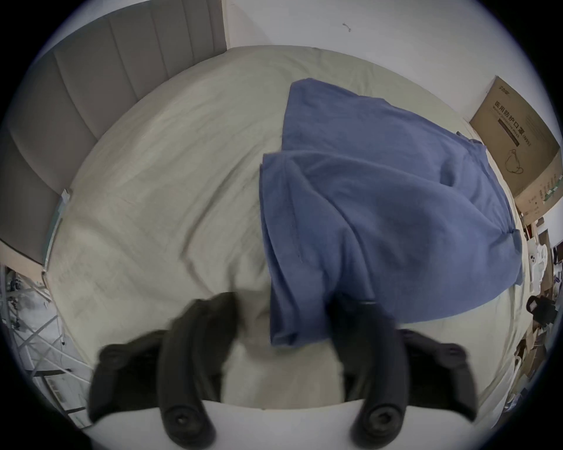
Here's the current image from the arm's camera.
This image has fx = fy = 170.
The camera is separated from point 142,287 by 9cm.
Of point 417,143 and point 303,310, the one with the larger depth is point 417,143.
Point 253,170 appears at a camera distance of 14cm.
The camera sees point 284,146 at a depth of 15cm.
